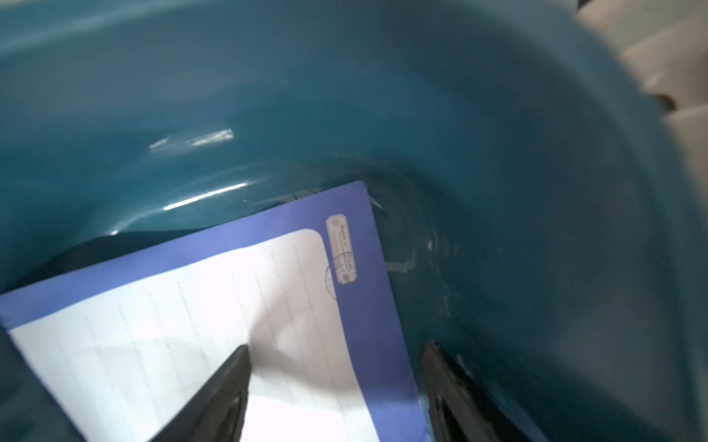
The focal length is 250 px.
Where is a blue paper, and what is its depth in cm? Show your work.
Pixel: (214, 306)
Opposite edges: (54, 398), (396, 310)
Apparent size = sqrt((396 - 54)^2 + (398 - 310)^2) = 353 px
Actual size ≈ 12.3 cm
Depth = focal length * actual size / apparent size = 250 * 12.3 / 353 = 8.7 cm
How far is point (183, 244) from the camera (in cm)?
8.9
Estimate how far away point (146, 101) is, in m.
0.05
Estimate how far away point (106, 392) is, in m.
0.09
